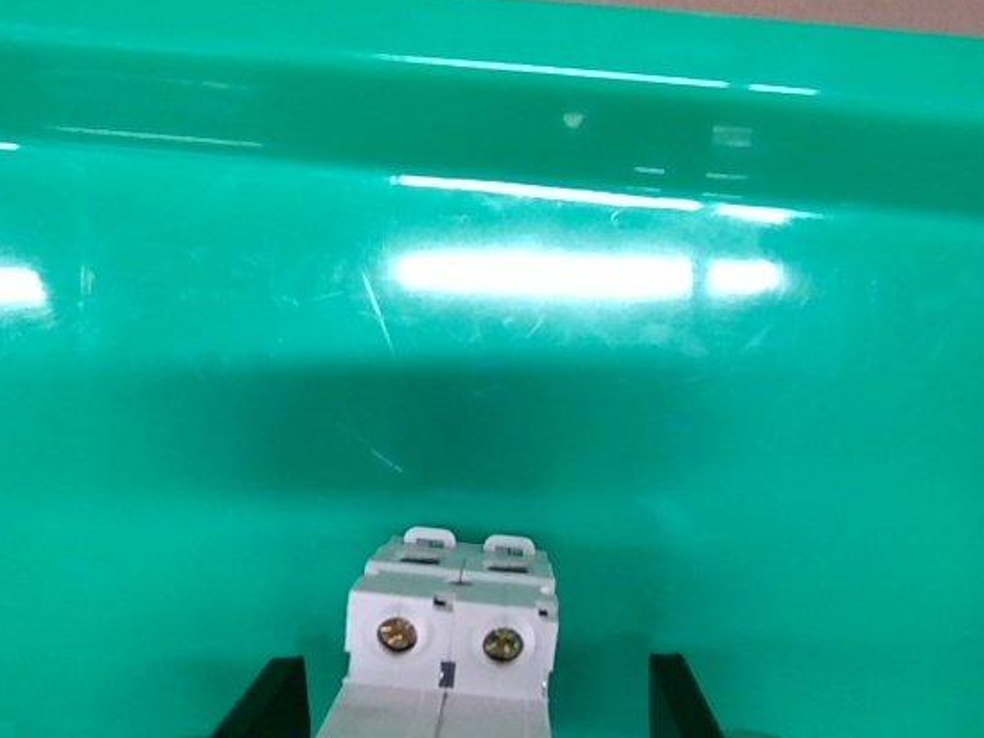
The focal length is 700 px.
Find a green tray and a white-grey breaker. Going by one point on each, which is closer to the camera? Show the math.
Green tray: pixel (519, 351), depth: about 15.3 cm
White-grey breaker: pixel (444, 701), depth: about 11.5 cm
Comparison: 11.5 < 15.3
Answer: white-grey breaker
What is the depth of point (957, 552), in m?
0.159
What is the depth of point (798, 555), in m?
0.159
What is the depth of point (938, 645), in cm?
16.2
